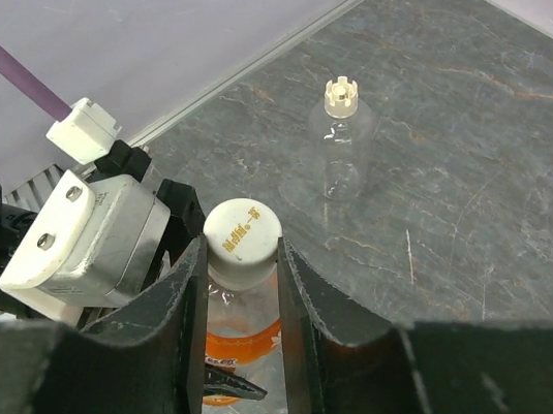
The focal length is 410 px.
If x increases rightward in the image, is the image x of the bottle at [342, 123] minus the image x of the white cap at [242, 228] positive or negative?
positive
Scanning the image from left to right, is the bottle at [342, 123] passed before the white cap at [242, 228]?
no
